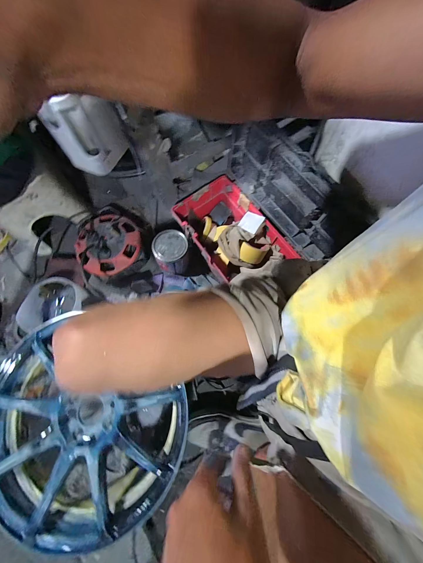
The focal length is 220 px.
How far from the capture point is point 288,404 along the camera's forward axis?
0.28 meters

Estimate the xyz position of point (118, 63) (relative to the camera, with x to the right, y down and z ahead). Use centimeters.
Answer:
(-5.9, -14.0, 13.9)

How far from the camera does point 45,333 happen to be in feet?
1.63

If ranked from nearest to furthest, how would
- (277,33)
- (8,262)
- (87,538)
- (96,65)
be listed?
(96,65), (277,33), (87,538), (8,262)

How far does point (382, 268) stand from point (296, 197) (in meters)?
0.37

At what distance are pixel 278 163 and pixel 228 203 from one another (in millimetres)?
248

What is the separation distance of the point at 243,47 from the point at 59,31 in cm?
12.8

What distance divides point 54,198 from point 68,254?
19.5 cm

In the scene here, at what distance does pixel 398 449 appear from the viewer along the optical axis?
0.17 m

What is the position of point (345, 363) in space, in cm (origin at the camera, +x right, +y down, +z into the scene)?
(15.4, 9.5, 25.0)

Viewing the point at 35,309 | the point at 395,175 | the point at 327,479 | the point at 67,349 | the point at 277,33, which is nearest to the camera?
the point at 277,33

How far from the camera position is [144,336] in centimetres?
25.1

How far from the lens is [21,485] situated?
436mm

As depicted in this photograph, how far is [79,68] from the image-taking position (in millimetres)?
131

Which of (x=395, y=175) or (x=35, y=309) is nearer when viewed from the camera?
(x=395, y=175)

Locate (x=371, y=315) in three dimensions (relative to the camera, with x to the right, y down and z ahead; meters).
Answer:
(0.164, 0.035, 0.223)

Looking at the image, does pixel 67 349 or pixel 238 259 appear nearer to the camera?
pixel 67 349

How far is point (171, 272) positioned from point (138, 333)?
44.7cm

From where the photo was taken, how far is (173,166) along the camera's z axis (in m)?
0.58

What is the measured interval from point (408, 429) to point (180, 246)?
0.57 m

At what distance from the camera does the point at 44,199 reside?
596 millimetres

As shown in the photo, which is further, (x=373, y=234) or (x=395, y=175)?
(x=395, y=175)

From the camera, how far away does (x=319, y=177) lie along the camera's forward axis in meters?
0.43
